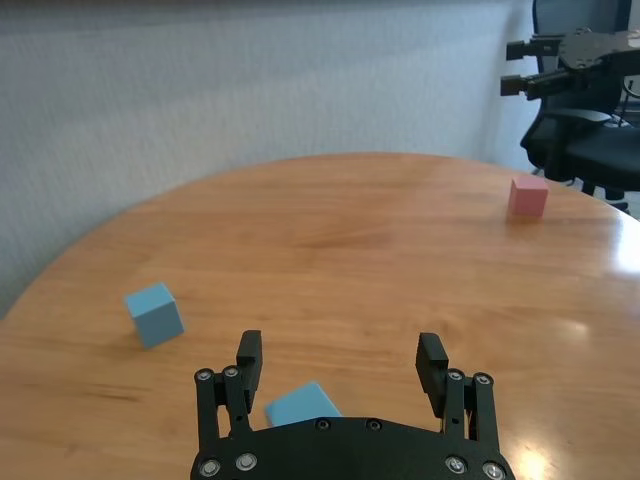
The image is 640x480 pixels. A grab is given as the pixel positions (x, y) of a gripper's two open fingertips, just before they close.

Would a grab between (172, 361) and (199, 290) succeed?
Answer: No

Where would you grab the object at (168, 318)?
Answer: [[121, 339], [190, 308]]

